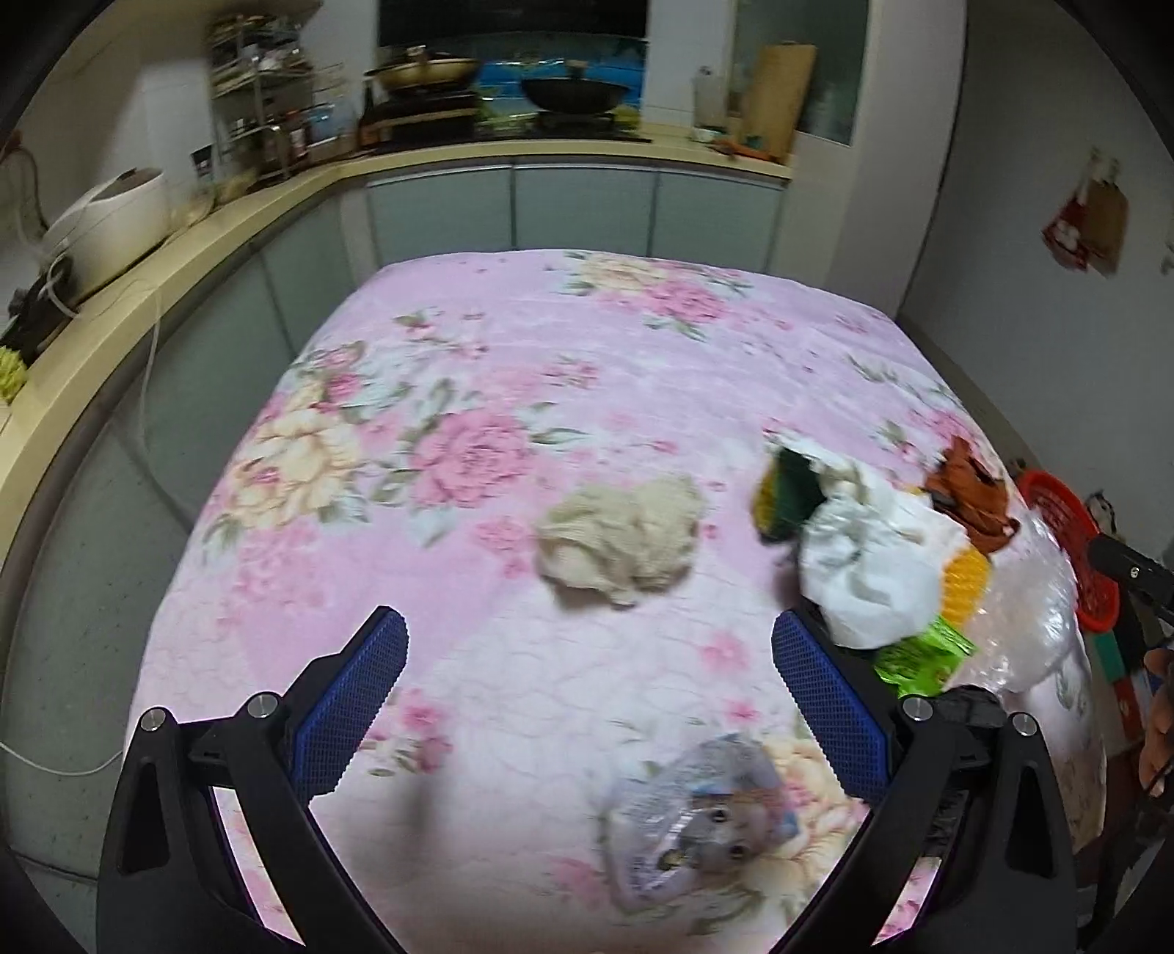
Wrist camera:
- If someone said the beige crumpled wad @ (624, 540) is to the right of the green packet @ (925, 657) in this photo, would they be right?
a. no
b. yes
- a.
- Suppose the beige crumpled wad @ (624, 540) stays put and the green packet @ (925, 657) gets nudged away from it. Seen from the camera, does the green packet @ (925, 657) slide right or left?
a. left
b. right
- b.
